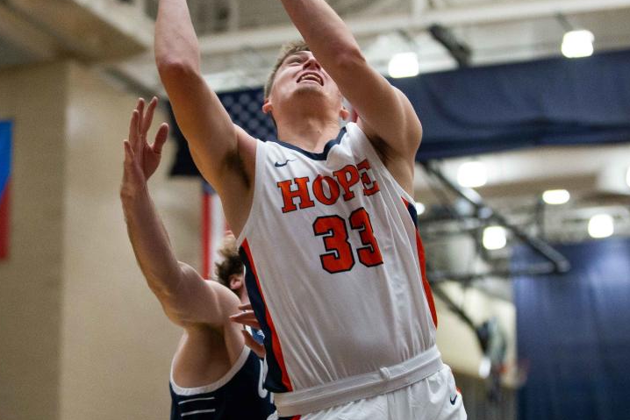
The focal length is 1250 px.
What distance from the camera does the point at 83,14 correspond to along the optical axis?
18.4 meters

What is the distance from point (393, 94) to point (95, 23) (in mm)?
15669

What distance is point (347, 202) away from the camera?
3.74m

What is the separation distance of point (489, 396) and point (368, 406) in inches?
910

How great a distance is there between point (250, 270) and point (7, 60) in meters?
17.8

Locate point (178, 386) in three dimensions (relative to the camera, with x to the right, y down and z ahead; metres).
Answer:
(-0.51, 0.66, 4.68)

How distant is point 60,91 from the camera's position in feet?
64.3

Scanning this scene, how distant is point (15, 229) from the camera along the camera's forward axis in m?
19.4

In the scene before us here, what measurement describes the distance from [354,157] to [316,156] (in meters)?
0.12

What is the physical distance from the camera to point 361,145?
3.83 m

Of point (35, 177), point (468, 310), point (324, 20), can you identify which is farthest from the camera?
point (468, 310)

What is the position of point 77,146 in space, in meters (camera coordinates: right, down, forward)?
(-3.70, -0.98, 19.60)

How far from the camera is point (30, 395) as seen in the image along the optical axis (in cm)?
1865

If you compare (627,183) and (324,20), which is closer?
(324,20)

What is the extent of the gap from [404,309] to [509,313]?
2700 centimetres

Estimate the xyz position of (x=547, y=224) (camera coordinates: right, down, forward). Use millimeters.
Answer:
(5151, 330, 27657)

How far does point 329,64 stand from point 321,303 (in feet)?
2.28

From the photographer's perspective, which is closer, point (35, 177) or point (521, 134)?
point (521, 134)

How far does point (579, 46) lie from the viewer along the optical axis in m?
16.0

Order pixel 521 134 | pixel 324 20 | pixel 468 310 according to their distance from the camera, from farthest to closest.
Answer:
pixel 468 310 → pixel 521 134 → pixel 324 20

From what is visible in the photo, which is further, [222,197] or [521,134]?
[521,134]

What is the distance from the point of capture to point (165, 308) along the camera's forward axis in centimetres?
468

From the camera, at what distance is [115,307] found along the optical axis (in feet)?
65.1
